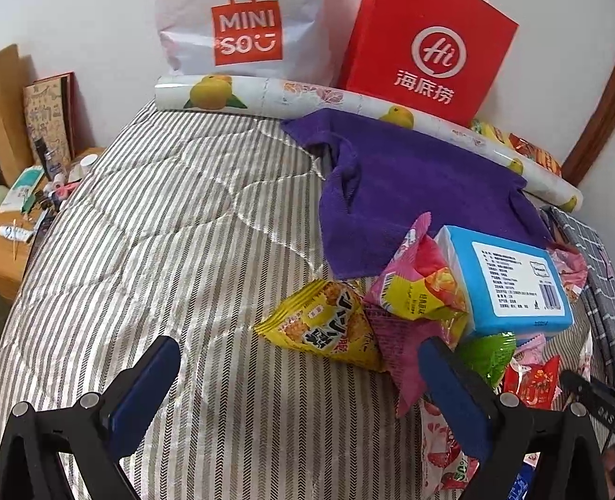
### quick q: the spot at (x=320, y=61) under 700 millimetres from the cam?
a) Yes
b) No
a)

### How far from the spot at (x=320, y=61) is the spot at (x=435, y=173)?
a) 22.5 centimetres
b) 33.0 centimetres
a)

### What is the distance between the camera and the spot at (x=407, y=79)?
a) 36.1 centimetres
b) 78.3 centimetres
a)

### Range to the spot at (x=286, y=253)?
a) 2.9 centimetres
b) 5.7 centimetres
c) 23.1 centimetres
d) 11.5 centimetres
c)

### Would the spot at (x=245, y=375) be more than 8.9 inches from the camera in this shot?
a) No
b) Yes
a)

